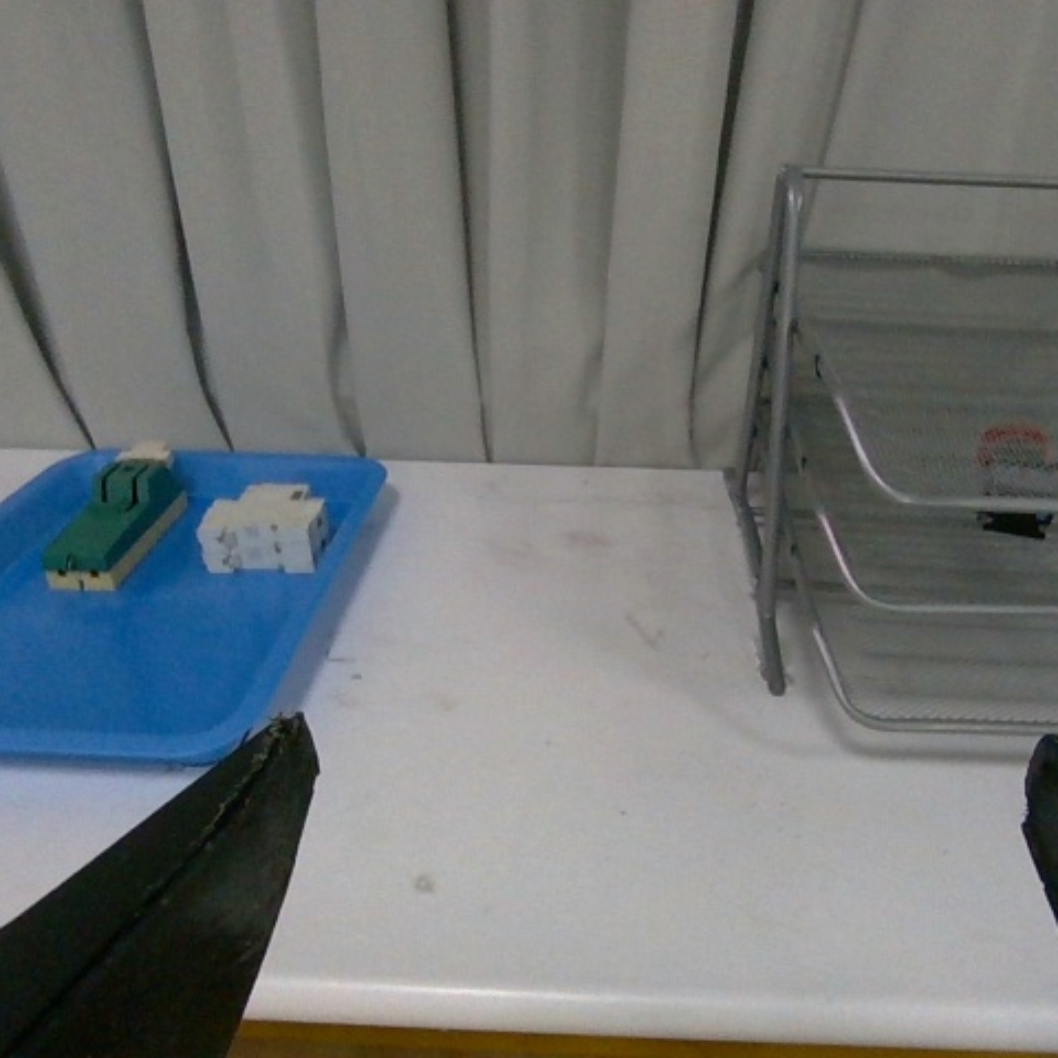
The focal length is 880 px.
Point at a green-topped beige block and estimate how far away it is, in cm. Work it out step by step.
Position in the image: (109, 521)
Opposite edges: (60, 588), (166, 464)
Size in pixels = √((166 − 60)² + (588 − 464)²) = 163 px
Real size ≈ 12.0 cm
Depth = focal length × real size / size in pixels = 880 × 12.0 / 163 = 64.8 cm
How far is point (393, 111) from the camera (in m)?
0.594
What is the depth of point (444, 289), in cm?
66.8
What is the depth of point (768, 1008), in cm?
34.9
